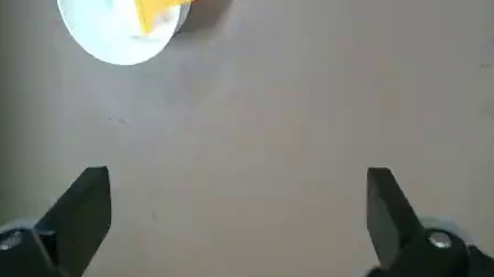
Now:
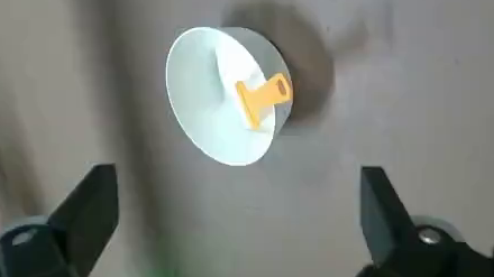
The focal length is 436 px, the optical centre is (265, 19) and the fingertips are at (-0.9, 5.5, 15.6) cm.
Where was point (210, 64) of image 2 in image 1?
out of view
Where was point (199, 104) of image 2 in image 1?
[86, 3]
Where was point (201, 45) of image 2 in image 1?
out of view
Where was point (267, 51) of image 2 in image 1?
out of view
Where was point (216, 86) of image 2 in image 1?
out of view
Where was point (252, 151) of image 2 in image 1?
[137, 55]
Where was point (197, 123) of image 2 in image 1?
[81, 21]
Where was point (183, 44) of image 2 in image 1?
out of view
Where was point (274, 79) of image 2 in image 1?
out of view
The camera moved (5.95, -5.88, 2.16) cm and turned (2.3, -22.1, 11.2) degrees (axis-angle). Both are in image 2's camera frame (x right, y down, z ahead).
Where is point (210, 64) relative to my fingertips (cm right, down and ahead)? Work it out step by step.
Match in image 1: out of view, so can't triangulate
Depth by eye ≈ 40.2 cm
Right of the camera = (x − centre x) × depth / focal length = (210 − 265) × 40.2 / 436 = -5.1 cm
Down from the camera = (y − centre y) × depth / focal length = (64 − 19) × 40.2 / 436 = 4.1 cm
From the fingertips = (right, down, depth) − fingertips = (-5.1, 4.1, 40.2) − (-0.9, 5.5, 15.6) = (-4.2, -1.4, 24.6) cm
Between the fingers? no
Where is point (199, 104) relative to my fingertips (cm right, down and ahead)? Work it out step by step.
Match in image 1: (86, 3)
Lens distortion: small
Corrected for the turn = (86, 3) rotated by (-2.3, 22.1, -11.2) degrees = (264, 38)
Parallax in y = 38 − 104 = -66 px
Pixels from centre = 38 − 19 = 19 px
Depth = (focal length × move down − pixels from centre × move ahead) / parallax = (436 × (-5.88) − 19 × 2.16) / (-66) = (-2563.68 − 41.04) / (-66) = -2604.72 / (-66) = 39.5 cm
Right of the camera = (x − centre x) × depth / focal length = (199 − 265) × 39.5 / 436 = -6.0 cm
Down from the camera = (y − centre y) × depth / focal length = (104 − 19) × 39.5 / 436 = 7.7 cm
From the fingertips = (right, down, depth) − fingertips = (-6.0, 7.7, 39.5) − (-0.9, 5.5, 15.6) = (-5.1, 2.2, 23.9) cm
Between the fingers? no
